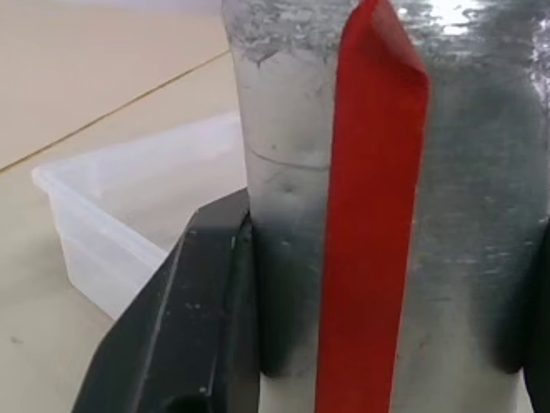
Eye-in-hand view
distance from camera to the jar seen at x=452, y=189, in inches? 2.7 in.
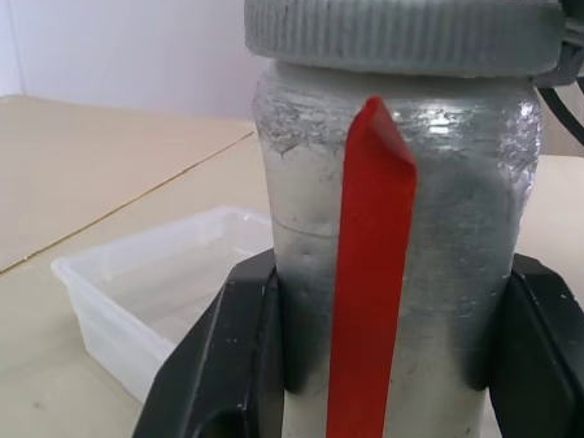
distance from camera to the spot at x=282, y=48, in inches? 2.7 in.
